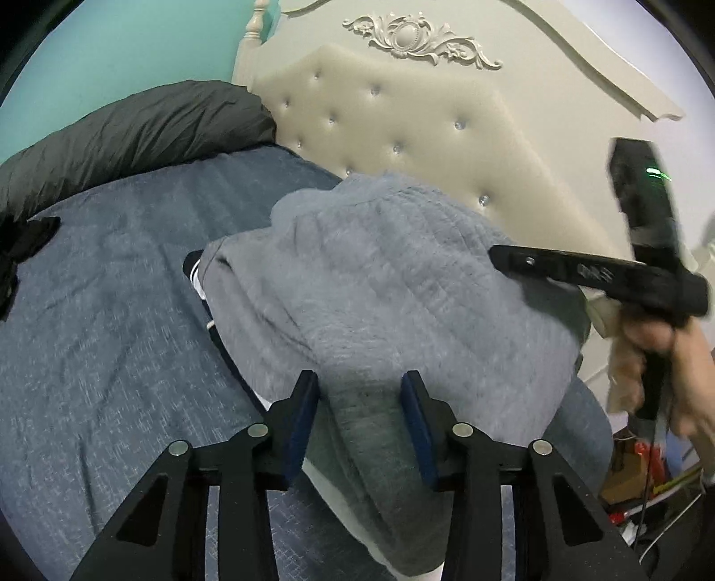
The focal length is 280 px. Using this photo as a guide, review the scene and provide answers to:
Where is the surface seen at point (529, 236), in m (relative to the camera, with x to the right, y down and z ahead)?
(0.266, -0.110, 0.362)

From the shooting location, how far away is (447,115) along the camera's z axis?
14.20 inches

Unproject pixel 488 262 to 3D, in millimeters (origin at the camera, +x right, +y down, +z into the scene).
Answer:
(84, -29, 164)

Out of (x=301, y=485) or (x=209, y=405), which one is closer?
(x=301, y=485)

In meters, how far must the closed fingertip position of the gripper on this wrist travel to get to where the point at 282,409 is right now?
0.051

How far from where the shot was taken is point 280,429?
7.8 cm

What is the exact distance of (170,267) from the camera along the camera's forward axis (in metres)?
0.339

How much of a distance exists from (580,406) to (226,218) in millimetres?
678

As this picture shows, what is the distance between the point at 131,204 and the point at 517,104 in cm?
72.0

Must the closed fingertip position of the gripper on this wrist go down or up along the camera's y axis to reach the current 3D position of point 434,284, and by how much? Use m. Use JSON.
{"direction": "up", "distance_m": 0.047}

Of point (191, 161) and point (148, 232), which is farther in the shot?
point (191, 161)

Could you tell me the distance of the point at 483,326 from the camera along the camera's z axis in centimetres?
14.0

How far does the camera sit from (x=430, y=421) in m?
0.081

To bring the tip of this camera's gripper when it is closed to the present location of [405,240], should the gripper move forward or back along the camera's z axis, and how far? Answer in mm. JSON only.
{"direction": "forward", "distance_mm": 26}

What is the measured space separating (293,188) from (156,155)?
369 mm

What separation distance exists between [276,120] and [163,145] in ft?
1.066

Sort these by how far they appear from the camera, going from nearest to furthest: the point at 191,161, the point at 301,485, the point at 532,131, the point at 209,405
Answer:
the point at 301,485, the point at 209,405, the point at 532,131, the point at 191,161

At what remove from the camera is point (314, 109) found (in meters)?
0.530

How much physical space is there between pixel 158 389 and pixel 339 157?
55.8cm

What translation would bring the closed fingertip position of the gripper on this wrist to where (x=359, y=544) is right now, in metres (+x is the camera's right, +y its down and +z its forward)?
(0.001, 0.183, 0.055)

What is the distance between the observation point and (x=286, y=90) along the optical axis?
0.555m

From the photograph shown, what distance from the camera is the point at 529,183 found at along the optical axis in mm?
328

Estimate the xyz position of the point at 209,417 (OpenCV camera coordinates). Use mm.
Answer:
(-150, 111, 236)

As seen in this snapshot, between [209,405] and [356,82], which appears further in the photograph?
[356,82]

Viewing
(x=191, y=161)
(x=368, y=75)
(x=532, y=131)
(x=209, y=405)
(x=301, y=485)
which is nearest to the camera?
(x=301, y=485)

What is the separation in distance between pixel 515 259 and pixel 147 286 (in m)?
0.429

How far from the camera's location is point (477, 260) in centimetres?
16.1
